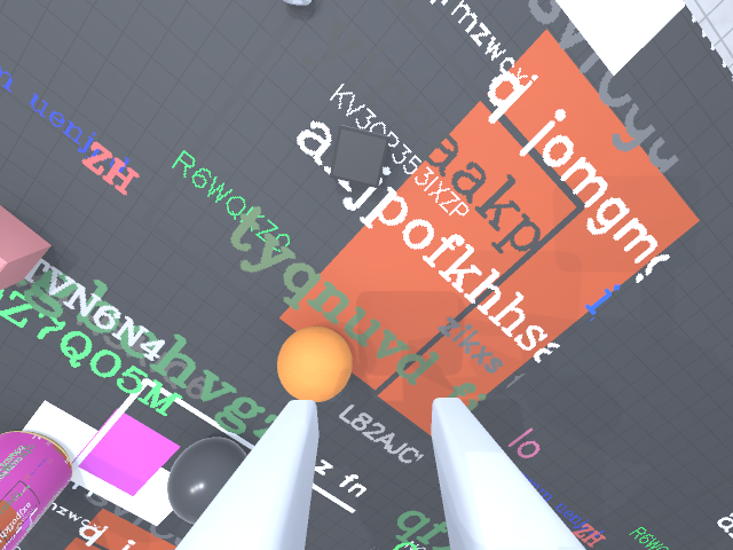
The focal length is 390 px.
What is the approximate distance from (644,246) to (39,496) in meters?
0.369

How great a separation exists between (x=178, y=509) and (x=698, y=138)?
329mm

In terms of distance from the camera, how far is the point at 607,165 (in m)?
0.194

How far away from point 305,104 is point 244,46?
3.5 centimetres

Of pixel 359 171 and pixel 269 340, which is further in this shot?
pixel 269 340

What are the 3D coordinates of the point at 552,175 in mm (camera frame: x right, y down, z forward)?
(93, -49, 196)

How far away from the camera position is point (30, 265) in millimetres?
203

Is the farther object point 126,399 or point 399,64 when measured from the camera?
point 126,399

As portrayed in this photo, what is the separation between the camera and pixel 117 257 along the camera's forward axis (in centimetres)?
20.9

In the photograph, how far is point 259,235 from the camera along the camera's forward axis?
205 mm

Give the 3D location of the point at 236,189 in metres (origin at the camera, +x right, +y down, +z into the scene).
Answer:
(-0.065, -0.043, 0.196)

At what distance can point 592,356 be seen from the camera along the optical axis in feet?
0.769

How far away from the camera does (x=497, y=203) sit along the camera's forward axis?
200 mm

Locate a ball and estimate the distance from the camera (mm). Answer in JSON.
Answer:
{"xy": [314, 363], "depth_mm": 191}

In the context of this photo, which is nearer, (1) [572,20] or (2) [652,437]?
(1) [572,20]

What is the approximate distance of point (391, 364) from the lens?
235 millimetres

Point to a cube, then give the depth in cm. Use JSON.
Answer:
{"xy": [359, 156], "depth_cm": 17.0}

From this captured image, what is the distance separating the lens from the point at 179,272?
8.34 inches

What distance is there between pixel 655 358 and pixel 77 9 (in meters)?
0.346
